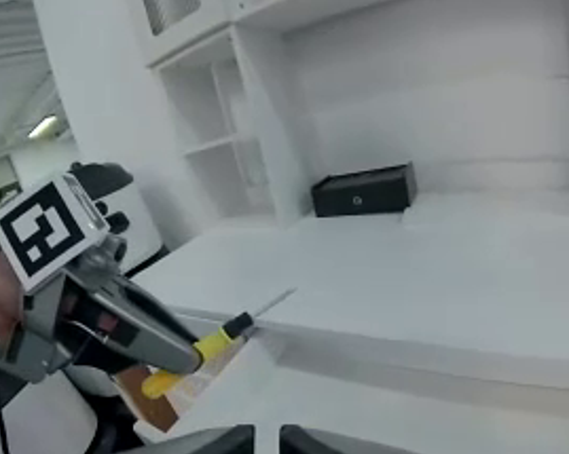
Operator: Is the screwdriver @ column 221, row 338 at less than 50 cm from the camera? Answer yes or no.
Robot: Yes.
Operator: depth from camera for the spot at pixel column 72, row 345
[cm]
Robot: 22.0
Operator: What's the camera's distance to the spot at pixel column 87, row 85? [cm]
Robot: 139.5
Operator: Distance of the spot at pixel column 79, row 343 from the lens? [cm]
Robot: 22.6
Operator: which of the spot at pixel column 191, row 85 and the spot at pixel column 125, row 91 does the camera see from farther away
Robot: spot at pixel column 125, row 91
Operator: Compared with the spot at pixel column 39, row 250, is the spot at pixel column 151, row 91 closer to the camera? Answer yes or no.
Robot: No.
